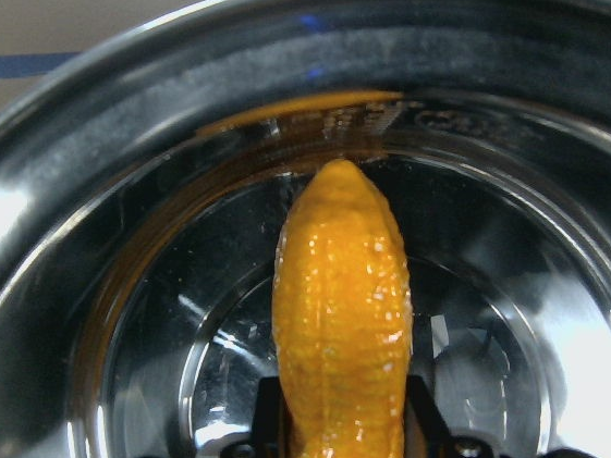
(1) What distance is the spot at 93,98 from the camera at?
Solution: about 10.0 cm
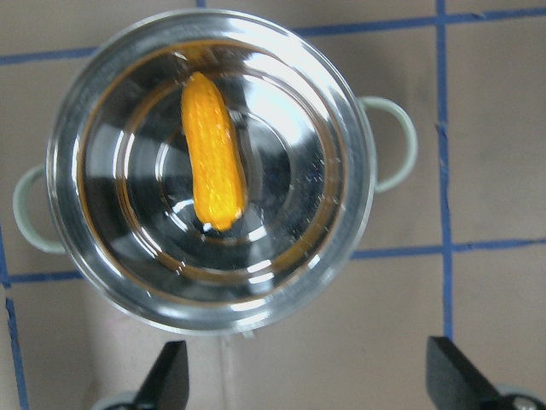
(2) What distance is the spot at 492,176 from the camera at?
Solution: about 40.7 cm
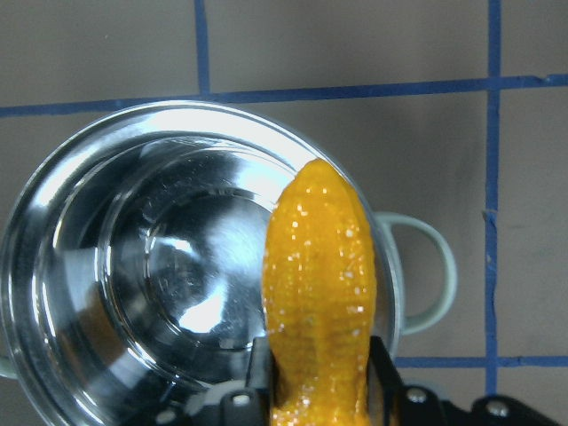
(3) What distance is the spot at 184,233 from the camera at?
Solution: about 32.7 cm
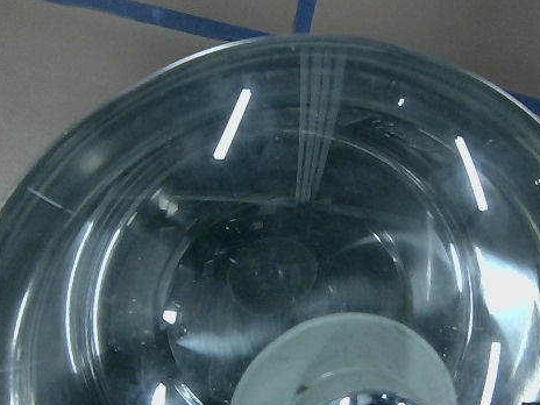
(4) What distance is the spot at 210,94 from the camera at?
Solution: about 18.9 cm
